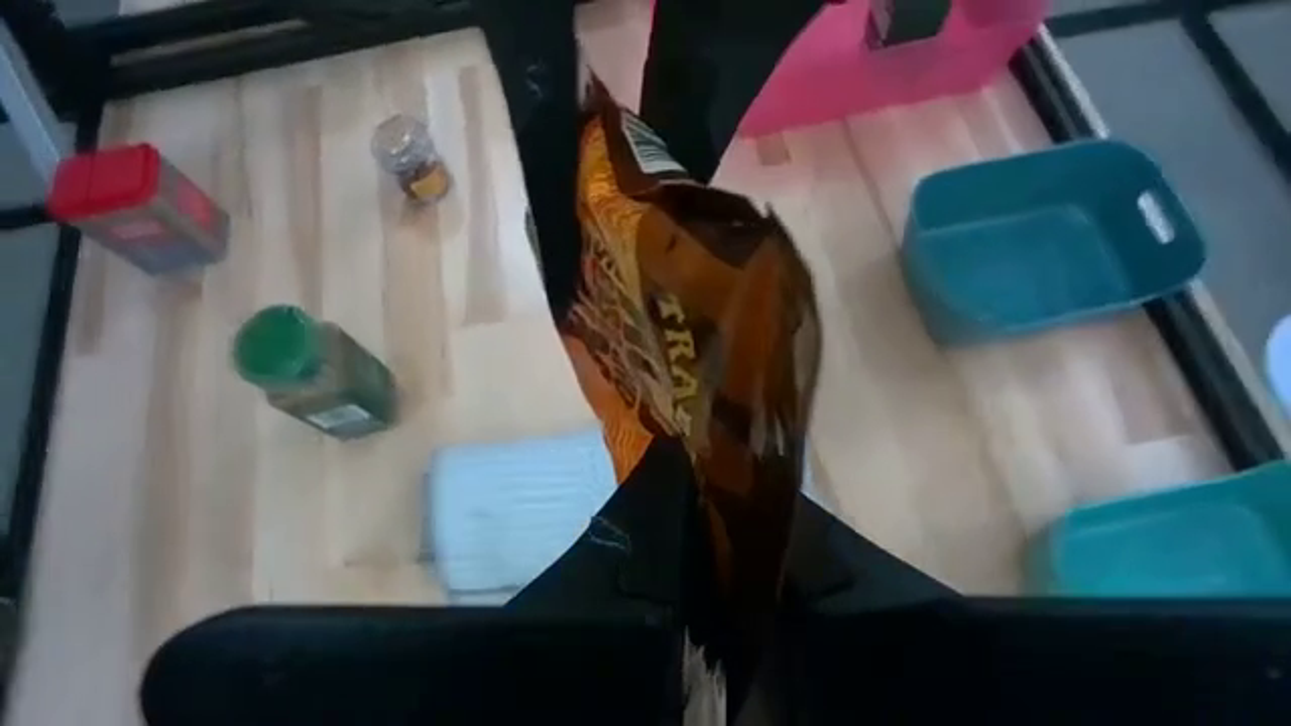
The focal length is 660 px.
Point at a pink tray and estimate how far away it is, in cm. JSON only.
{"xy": [836, 79], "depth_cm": 45.1}
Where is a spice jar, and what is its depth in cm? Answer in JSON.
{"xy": [325, 382], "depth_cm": 34.8}
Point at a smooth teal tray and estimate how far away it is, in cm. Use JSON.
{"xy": [1051, 232], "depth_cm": 43.9}
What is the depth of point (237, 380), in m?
0.45
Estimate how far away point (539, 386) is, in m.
0.43
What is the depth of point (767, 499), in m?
0.07
